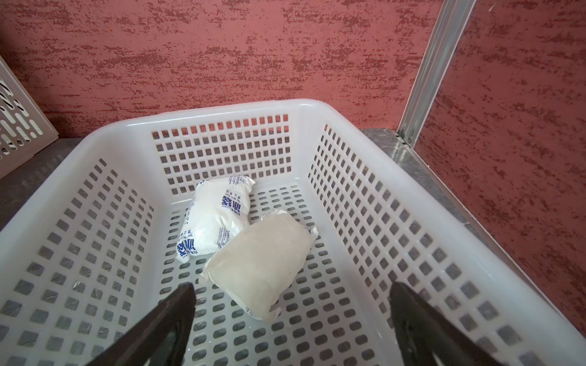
Q: If the gripper were to line up with the soft white ice pack at (216, 217), would it shift left or right? Answer in a sentence.
A: The soft white ice pack at (216, 217) is positioned to the gripper's left.
Q: If the gripper were to line up with the white perforated plastic basket at (90, 268), would it shift left or right? Answer in a sentence.
A: The white perforated plastic basket at (90, 268) is positioned to the gripper's left.
Q: How much approach distance remains between the fingertips and the soft white ice pack at (216, 217) (millimetres)? Answer in a sentence.
A: Ignoring sideways offset, the soft white ice pack at (216, 217) is ahead of the fingertips along the tool axis by 114 millimeters.
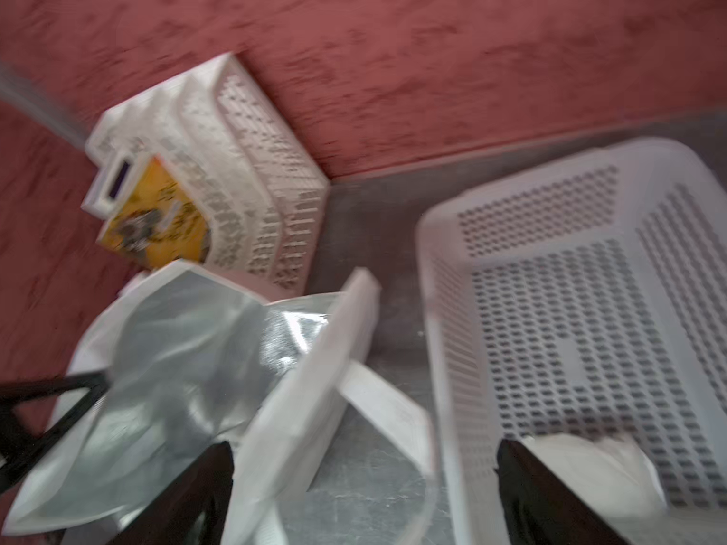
Q: If the gripper were to line up with the white perforated plastic basket at (614, 311), would it shift left or right? Answer in a sentence.
A: The white perforated plastic basket at (614, 311) is positioned to the gripper's right.
Q: How much approach distance remains between the fingertips and the white perforated plastic basket at (614, 311) (millimetres)? Answer in a sentence.
A: Ignoring sideways offset, the white perforated plastic basket at (614, 311) is ahead of the fingertips along the tool axis by 242 millimeters.
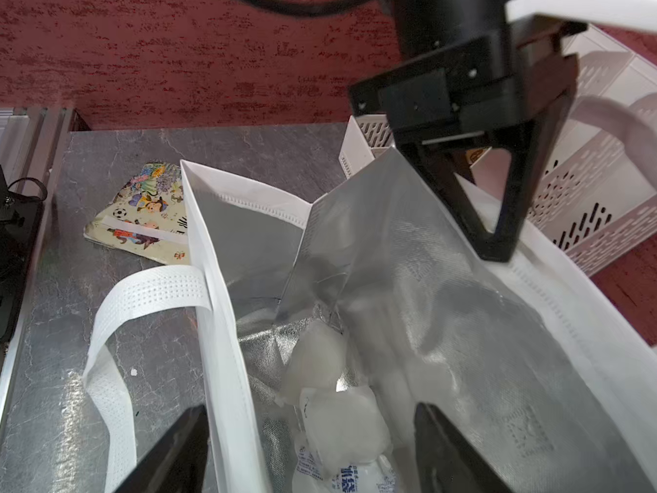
Q: If the gripper were to line up with the boxy white delivery bag at (581, 410), would it shift left or right? Answer in a sentence.
A: The boxy white delivery bag at (581, 410) is positioned to the gripper's right.
Q: How much approach distance remains between the fingertips and the boxy white delivery bag at (581, 410) (millimetres)? Answer in a sentence.
A: Ignoring sideways offset, the boxy white delivery bag at (581, 410) is ahead of the fingertips along the tool axis by 42 millimeters.
